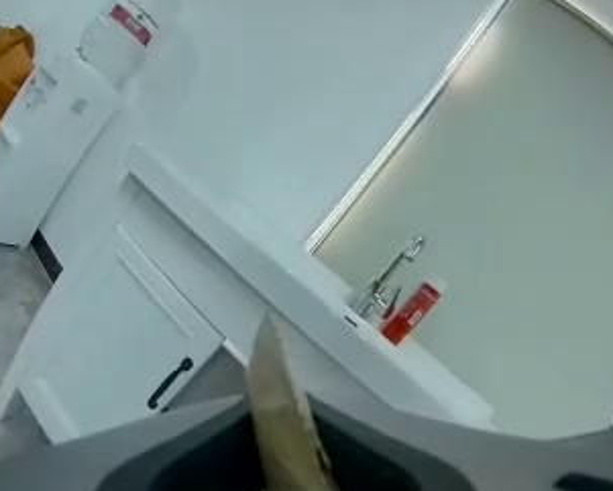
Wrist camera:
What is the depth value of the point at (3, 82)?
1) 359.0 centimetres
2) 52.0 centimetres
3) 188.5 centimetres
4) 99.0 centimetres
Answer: 4
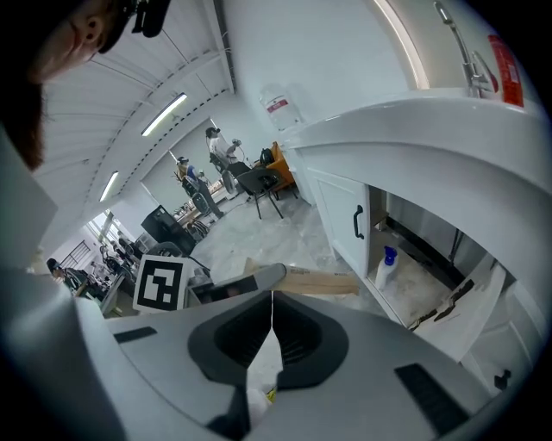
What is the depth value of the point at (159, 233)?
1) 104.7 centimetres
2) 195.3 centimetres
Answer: 2
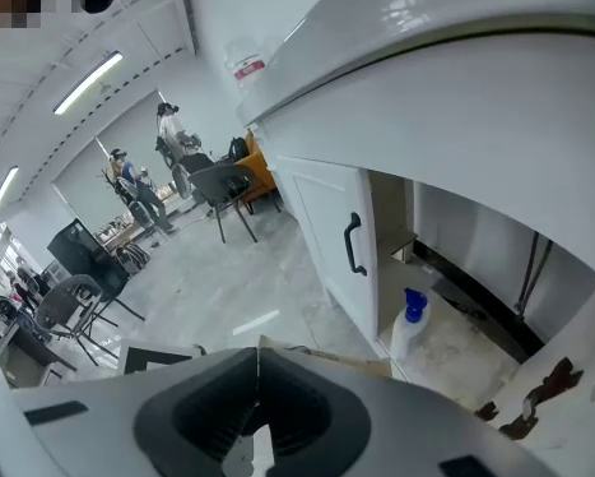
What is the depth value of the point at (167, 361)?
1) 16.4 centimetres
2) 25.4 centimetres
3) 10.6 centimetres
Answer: 3
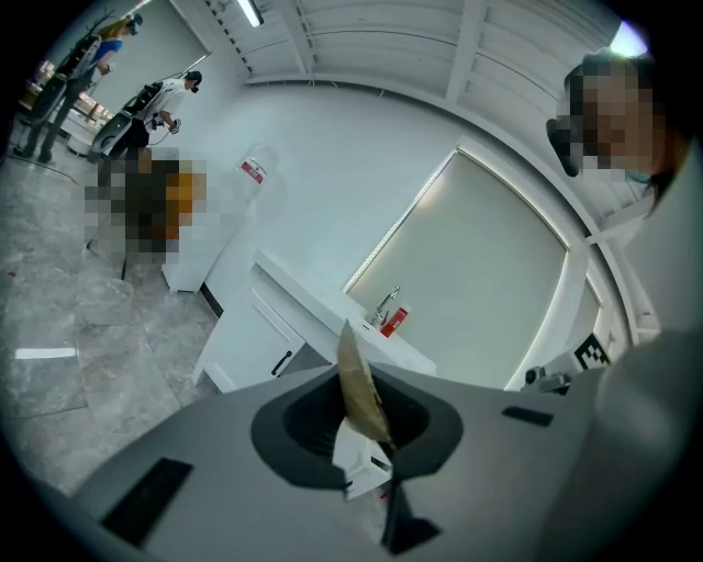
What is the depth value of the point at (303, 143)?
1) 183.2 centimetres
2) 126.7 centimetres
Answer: 2
